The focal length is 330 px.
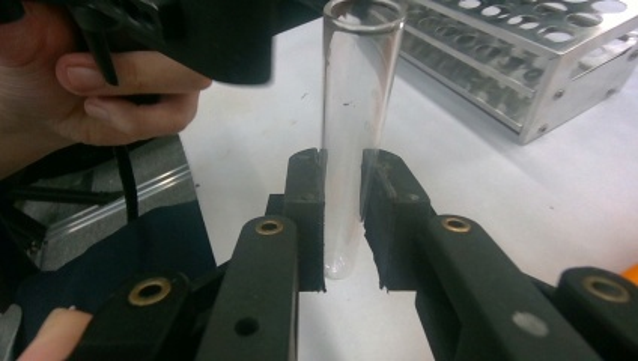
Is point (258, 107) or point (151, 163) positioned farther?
point (151, 163)

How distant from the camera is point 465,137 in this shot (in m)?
0.260

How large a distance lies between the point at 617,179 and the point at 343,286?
0.630 feet

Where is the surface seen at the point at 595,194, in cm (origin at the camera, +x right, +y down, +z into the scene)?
(17.8, 0.9, 20.9)

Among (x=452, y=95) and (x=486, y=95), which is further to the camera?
(x=452, y=95)

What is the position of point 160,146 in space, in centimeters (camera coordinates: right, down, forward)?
(-64.6, -13.7, 133.1)

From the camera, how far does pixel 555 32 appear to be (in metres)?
0.204

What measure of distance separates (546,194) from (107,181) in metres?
1.442

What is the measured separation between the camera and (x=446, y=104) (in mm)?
289

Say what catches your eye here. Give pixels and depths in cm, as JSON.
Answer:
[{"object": "shiny perforated metal rack", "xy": [519, 68], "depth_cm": 22.0}]

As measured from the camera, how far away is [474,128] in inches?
10.41

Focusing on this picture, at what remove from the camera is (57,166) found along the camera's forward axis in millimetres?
1272

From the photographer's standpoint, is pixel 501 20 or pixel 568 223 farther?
pixel 501 20

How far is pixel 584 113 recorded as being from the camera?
25.2 centimetres

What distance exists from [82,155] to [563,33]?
151.7cm

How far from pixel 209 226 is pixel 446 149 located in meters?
0.193

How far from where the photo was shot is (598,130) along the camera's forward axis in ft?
0.790

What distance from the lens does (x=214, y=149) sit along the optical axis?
308 millimetres
